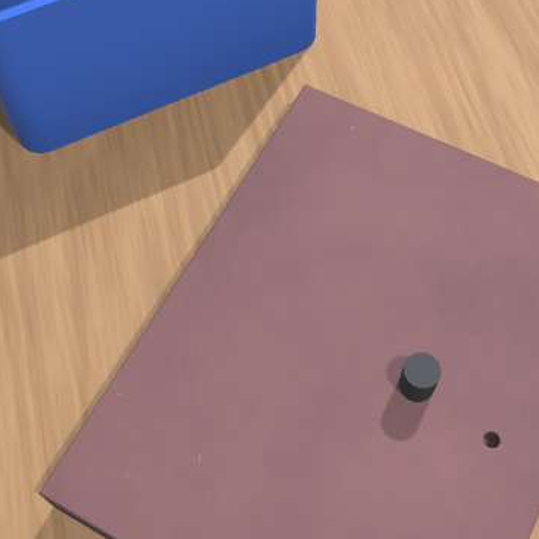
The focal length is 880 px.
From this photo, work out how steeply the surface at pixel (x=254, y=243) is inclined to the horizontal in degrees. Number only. 0
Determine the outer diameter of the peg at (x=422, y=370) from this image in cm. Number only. 1.0
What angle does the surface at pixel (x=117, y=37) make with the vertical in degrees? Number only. 0
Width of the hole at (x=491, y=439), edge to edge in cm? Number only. 0.5
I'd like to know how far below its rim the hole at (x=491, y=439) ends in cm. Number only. 0.7
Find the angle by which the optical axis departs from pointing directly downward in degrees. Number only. 26
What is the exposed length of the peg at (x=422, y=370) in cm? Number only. 1.2
